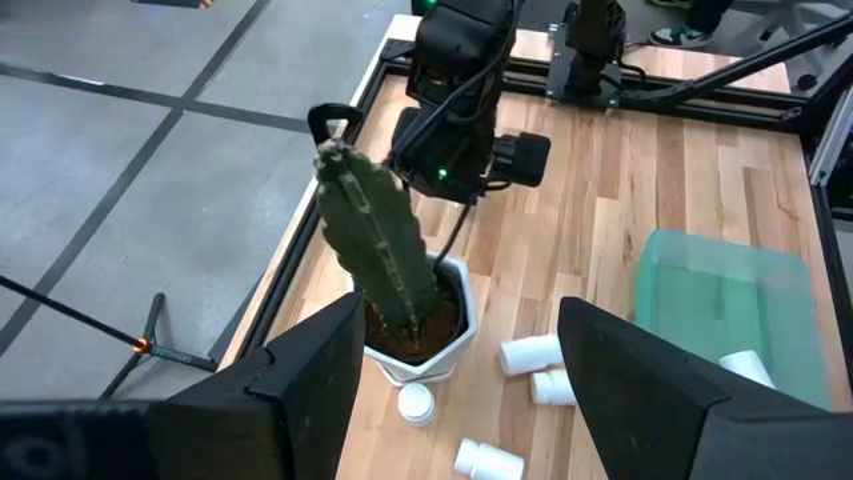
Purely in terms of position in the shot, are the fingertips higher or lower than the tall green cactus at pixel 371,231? In the shot, the fingertips appear lower than the tall green cactus at pixel 371,231.
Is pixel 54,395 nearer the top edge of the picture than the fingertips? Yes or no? No.
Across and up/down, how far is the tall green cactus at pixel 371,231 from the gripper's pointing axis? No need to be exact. Move the gripper 5 centimeters left and 4 centimeters down.
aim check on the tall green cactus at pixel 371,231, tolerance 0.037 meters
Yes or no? no
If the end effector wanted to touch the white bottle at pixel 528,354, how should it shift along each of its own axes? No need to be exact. Measured from the fingertips in gripper coordinates, the white bottle at pixel 528,354 lies 11 centimeters right, 25 centimeters down and 35 centimeters forward.
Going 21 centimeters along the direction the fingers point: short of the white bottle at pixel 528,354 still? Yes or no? yes
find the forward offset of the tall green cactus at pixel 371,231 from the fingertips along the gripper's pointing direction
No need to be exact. The tall green cactus at pixel 371,231: 19 centimeters.
